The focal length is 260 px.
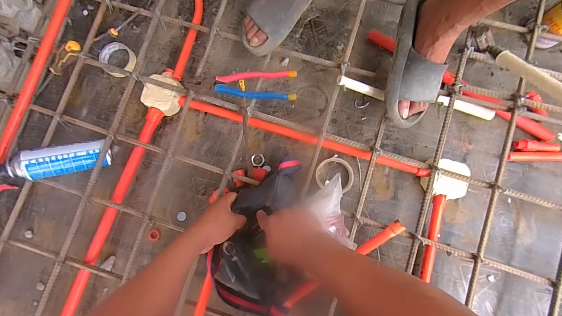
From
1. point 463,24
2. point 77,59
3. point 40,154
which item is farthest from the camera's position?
point 77,59

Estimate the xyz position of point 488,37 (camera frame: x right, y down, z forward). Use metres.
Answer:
(0.471, -0.275, 0.594)

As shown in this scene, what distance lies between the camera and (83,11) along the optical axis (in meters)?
0.750

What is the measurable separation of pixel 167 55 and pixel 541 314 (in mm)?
1084

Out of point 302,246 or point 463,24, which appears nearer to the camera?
point 302,246

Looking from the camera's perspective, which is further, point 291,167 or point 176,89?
point 176,89

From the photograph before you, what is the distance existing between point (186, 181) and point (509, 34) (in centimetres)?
90.9

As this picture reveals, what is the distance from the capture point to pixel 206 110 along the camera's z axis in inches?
25.91

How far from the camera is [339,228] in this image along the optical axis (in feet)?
1.942

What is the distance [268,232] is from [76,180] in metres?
0.584

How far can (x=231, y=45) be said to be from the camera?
0.707 meters

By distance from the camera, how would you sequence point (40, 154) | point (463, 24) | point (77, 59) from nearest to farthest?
point (463, 24)
point (40, 154)
point (77, 59)

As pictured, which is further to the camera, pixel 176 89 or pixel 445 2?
pixel 176 89

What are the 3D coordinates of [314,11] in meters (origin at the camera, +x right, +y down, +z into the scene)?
(0.091, -0.398, 0.707)

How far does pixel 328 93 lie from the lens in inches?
26.23

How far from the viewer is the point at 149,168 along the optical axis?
683 millimetres

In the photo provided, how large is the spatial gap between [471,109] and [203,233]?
67.8 centimetres

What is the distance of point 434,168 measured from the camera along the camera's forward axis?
57.9 cm

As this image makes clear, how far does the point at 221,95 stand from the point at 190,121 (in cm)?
10.6

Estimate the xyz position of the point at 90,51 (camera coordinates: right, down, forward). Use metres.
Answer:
(-0.498, -0.279, 0.683)

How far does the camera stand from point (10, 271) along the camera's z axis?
2.156ft

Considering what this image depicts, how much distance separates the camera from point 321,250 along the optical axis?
0.370 meters

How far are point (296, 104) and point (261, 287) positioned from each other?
433mm
